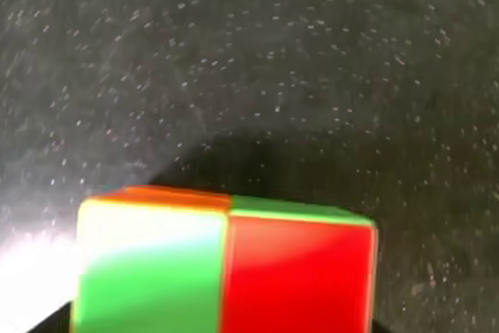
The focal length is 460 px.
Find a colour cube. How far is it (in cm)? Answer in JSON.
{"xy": [220, 329], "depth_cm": 7.6}
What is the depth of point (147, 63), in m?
0.126
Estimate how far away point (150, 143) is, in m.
0.126
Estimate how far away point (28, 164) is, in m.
0.127
